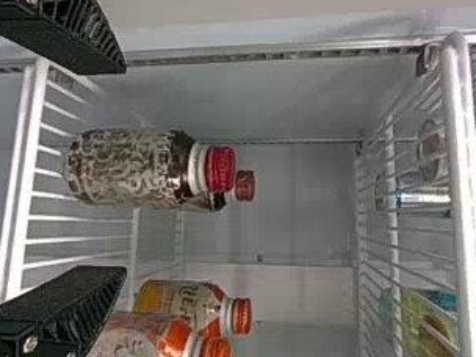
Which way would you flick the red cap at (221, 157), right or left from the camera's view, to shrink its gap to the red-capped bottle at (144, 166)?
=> left
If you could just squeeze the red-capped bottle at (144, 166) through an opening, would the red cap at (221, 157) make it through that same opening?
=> yes
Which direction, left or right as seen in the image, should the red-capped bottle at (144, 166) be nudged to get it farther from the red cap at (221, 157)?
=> left
